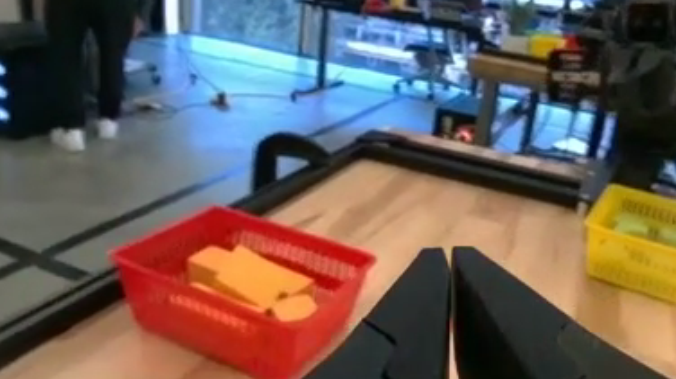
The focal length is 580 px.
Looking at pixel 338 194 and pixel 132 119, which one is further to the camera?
pixel 132 119

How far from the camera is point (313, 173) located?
716 millimetres

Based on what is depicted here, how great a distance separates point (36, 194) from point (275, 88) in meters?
2.34

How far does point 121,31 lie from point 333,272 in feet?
9.68

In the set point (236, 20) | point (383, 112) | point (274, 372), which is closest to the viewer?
point (274, 372)

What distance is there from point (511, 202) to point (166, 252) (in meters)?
0.44

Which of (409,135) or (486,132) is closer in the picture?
(409,135)

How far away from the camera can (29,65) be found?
10.495 ft

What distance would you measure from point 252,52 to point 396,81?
1.39 m

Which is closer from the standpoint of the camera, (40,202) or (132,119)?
(40,202)

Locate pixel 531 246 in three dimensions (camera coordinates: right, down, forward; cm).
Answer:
(20.6, 6.1, 60.3)

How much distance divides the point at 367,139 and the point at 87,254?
1.68m

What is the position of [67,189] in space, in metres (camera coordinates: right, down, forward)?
(-1.194, -0.002, 2.712)

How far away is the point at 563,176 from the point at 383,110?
3.48m

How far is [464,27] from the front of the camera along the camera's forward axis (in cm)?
352.6

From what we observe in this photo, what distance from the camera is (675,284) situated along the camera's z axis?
0.51m

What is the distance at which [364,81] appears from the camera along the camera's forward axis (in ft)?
16.21

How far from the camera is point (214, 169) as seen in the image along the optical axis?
121.25 inches

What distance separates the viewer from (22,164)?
2.93 metres

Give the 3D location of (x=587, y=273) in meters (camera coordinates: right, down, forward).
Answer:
(0.246, 0.084, 0.556)

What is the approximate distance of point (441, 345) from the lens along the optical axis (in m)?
0.07

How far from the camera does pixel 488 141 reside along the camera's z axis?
2125 mm

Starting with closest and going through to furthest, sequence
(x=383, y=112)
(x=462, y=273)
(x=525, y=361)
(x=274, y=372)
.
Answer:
(x=525, y=361) → (x=462, y=273) → (x=274, y=372) → (x=383, y=112)
